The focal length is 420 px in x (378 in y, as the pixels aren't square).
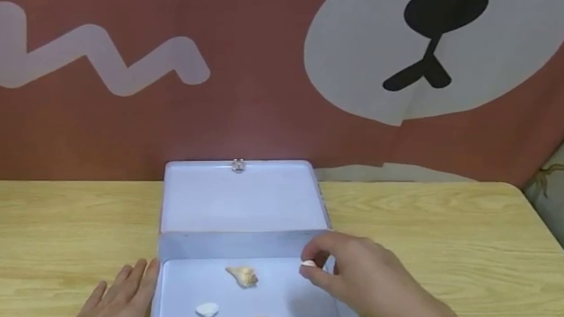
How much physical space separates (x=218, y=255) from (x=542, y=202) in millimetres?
571

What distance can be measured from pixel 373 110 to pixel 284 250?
10.39 inches

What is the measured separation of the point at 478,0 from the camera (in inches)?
22.23

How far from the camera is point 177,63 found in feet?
1.807

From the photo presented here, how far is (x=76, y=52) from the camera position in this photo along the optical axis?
0.526m

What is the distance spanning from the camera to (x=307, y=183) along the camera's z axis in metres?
0.697

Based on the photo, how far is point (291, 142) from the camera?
70.7 centimetres

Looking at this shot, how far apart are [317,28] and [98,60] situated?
286mm

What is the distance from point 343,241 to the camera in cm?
46.1

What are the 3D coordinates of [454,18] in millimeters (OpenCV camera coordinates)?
(210, -192, 577)

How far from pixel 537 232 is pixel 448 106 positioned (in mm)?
280

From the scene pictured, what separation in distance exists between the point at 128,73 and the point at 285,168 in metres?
0.308

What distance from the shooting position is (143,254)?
2.011ft

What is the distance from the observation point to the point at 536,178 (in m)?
0.808

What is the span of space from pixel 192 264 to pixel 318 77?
34.5cm

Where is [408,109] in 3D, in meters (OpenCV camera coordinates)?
(0.185, -0.079, 0.669)

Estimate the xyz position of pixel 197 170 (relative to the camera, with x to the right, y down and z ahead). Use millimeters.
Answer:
(-144, 22, 704)

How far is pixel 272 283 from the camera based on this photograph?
23.25 inches
